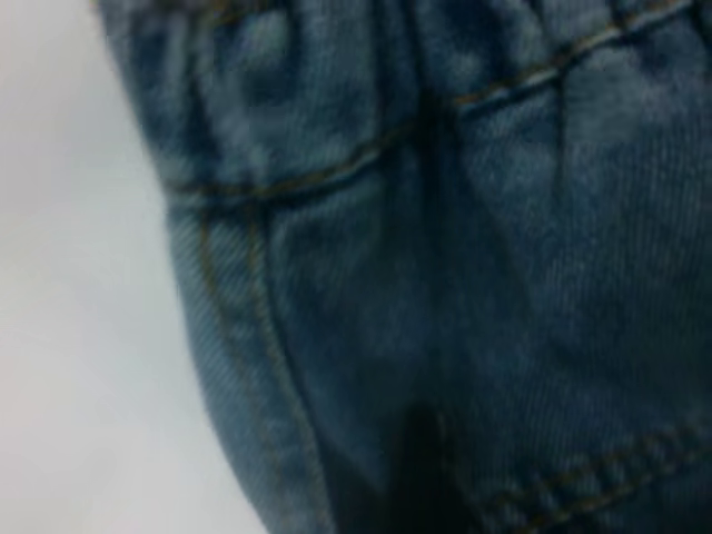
<question>Depth of the point at (28, 478) from the viewer? Report lengths in metres. Reply in plain English.</question>
<answer>Close to 0.186 metres.</answer>
<question>Camera-to-point at (48, 507) range? Report lengths in metres. Reply in plain English.</question>
<answer>The camera is 0.188 metres from the point at (48, 507).</answer>
<question>How far is the point at (48, 507) away from the point at (28, 478)? Report lengths in metres. Reply in plain English.</question>
<answer>That's roughly 0.010 metres.</answer>
